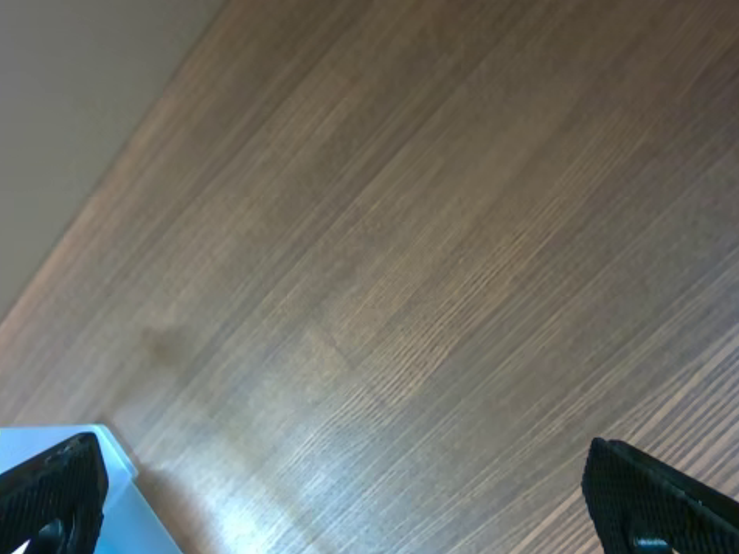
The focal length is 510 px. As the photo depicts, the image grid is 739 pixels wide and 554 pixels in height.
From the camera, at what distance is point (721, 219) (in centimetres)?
32.6

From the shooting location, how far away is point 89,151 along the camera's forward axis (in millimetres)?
491

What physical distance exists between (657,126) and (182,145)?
1.322 ft

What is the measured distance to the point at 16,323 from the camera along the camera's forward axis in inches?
20.81

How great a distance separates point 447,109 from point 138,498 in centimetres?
42.8

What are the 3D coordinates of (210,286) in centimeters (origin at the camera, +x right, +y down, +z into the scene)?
(-14.4, 0.8, 45.1)

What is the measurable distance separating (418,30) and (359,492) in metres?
0.371

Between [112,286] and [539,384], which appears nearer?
[539,384]

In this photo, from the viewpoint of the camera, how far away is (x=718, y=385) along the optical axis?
31.5 cm

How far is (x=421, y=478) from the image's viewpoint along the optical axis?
1.205ft

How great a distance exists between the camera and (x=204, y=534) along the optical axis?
42.1 centimetres

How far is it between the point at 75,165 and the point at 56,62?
105 millimetres

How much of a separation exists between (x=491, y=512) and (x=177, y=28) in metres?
0.496

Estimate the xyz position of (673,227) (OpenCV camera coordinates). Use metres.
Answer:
(0.200, -0.033, 0.334)

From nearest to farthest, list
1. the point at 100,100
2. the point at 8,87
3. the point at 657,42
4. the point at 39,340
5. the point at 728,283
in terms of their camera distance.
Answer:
the point at 728,283 < the point at 657,42 < the point at 8,87 < the point at 100,100 < the point at 39,340

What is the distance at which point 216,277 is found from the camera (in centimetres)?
44.9

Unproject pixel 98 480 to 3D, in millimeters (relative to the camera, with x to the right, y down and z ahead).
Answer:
(-50, 38, 92)

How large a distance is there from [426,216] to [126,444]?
34.4 cm

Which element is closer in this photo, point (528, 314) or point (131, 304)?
point (528, 314)

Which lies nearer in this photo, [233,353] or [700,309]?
[700,309]

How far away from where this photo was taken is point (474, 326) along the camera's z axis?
36.9 centimetres

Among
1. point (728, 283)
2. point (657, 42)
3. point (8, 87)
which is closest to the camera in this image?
point (728, 283)

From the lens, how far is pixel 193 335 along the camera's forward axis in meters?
0.450
